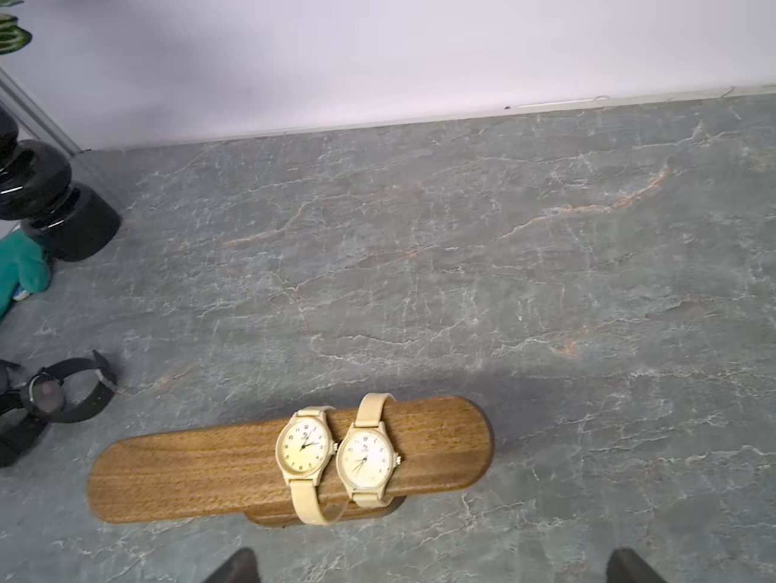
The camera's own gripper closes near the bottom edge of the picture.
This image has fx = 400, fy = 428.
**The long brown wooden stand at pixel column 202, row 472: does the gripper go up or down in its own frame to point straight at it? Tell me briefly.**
Move down.

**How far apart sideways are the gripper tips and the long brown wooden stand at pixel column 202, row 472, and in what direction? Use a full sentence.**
Measured sideways from the fingers, the position of the long brown wooden stand at pixel column 202, row 472 is 13.8 cm left.

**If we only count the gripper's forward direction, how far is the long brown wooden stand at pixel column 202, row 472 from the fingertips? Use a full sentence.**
The forward offset of the long brown wooden stand at pixel column 202, row 472 from the gripper's fingertips along the tool axis is 12.0 cm.

